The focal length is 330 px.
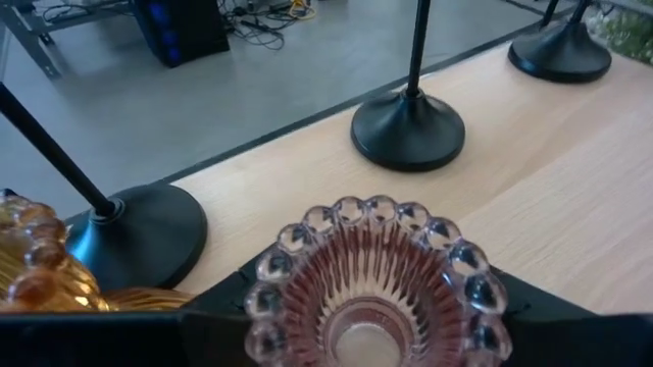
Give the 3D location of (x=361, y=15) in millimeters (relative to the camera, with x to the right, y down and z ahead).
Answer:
(256, -1351, 2596)

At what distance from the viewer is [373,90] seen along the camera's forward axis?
76.69 inches

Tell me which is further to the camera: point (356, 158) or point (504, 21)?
point (504, 21)

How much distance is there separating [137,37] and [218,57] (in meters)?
0.800

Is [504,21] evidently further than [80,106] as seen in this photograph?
Yes

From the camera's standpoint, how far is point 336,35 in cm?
241.7

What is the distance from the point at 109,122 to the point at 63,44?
1.247m

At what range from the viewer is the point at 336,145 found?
0.195 meters

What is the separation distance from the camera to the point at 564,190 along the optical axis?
0.540 feet

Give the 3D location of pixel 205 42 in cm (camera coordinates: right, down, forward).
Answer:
(-83.4, -97.3, 221.2)

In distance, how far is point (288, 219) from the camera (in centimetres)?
16.1

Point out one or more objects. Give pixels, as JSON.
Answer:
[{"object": "pink glass holder", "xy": [378, 275]}]

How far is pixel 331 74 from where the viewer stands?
81.76 inches

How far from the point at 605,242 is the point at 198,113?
77.82 inches

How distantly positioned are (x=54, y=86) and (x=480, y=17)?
301.7 cm

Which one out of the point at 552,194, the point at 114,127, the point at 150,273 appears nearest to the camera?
the point at 150,273

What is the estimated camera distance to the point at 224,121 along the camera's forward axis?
181.0cm

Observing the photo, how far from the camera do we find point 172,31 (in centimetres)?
205.6
